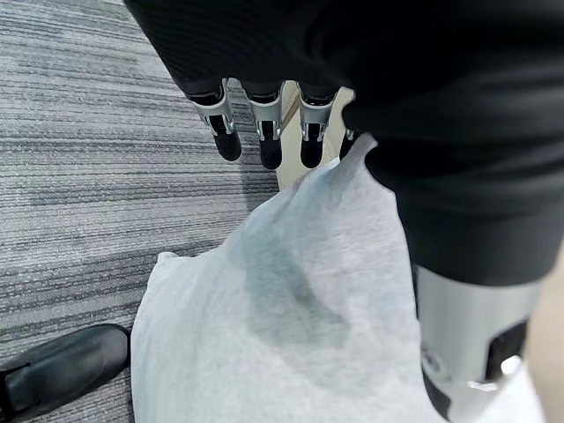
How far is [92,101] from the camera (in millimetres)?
532

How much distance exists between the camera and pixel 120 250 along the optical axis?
48.6 cm

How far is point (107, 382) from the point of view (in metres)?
0.413

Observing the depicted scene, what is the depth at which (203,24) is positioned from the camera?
69 mm

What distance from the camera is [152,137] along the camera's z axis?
0.558m

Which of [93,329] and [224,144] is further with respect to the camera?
[93,329]

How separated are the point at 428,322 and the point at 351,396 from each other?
6.3 cm

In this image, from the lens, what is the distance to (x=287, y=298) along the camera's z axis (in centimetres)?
13.3

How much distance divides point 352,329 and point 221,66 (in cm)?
10.7

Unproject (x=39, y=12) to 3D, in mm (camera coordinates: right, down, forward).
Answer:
(-490, -423, 530)

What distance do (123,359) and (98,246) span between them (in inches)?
7.55

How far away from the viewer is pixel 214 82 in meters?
0.127

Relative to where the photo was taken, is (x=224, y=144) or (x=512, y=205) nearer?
(x=512, y=205)

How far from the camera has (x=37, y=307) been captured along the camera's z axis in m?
0.418

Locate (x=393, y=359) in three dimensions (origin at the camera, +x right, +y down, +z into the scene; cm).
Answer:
(4.1, 5.1, 10.7)

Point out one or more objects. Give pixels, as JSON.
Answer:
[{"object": "cushion", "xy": [291, 327]}]

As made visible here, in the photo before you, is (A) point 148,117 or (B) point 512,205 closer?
(B) point 512,205

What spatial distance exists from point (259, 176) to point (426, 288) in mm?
597
